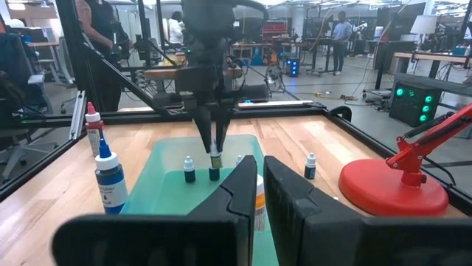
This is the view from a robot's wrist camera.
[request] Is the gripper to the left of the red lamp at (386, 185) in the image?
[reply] yes
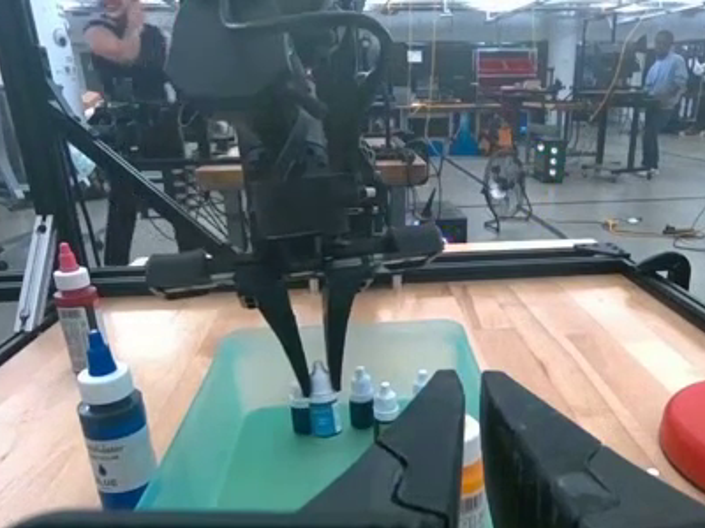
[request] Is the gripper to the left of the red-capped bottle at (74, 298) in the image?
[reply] no
